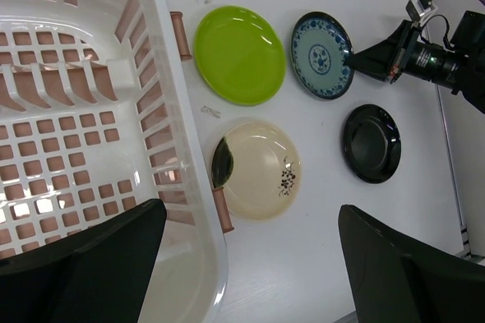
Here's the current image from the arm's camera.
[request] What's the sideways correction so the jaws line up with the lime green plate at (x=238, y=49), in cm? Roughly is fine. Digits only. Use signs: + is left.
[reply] +3
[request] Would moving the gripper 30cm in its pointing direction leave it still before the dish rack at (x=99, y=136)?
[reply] no
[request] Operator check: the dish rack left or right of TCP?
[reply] left
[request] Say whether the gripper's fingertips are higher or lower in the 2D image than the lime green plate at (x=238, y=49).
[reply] lower
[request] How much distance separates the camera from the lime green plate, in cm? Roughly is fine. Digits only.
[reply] 49
